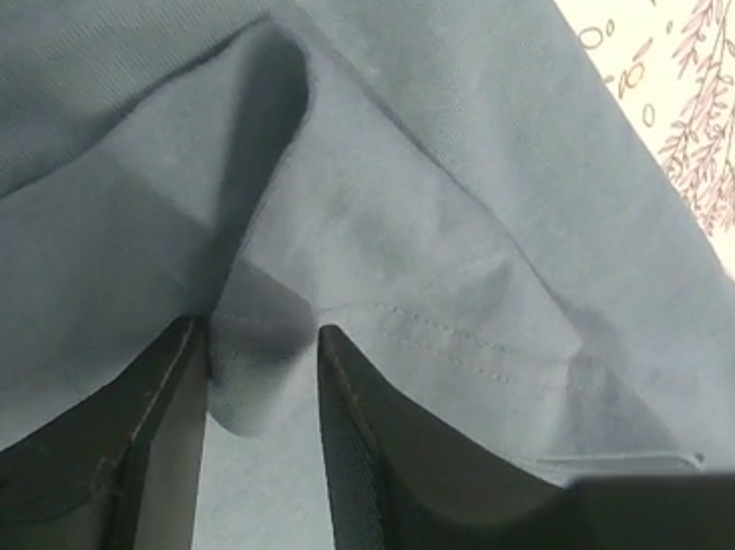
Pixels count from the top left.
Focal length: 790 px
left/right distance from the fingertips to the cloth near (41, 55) That's 2.9 cm to the left.
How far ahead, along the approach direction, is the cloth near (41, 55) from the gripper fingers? 0.6 cm or so.
